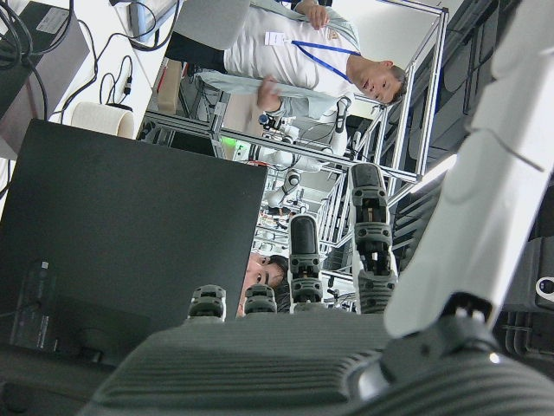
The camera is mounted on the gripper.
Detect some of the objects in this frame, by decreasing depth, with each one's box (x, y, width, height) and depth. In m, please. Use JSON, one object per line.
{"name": "black cable", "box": [99, 55, 34, 49], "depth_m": 0.912}
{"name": "beige roll", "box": [71, 102, 63, 37], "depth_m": 0.785}
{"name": "dark grey box", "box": [0, 2, 89, 157], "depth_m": 0.519}
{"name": "black cable", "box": [0, 2, 23, 68], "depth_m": 0.508}
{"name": "black flat panel", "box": [0, 120, 266, 213], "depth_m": 0.492}

